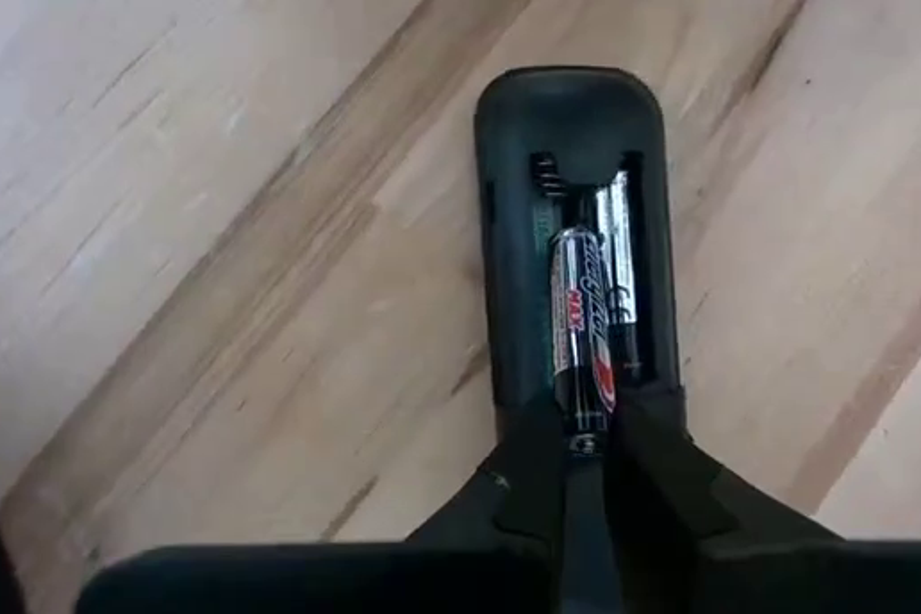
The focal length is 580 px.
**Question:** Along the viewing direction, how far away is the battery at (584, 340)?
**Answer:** Roughly 4in from the viewpoint.

